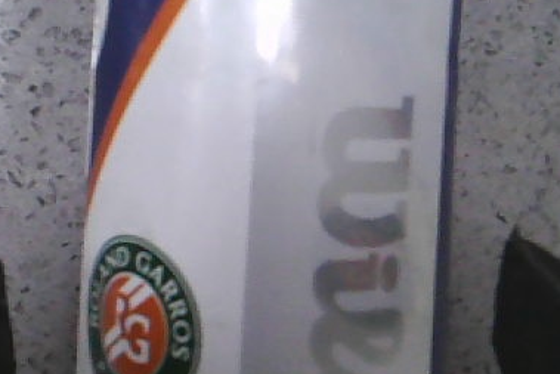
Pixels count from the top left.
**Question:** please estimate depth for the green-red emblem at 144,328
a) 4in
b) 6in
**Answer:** a

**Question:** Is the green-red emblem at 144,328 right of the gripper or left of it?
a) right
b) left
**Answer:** b

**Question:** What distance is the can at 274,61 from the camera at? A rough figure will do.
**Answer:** 4in.

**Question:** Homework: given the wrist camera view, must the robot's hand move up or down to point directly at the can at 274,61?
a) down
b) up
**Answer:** b

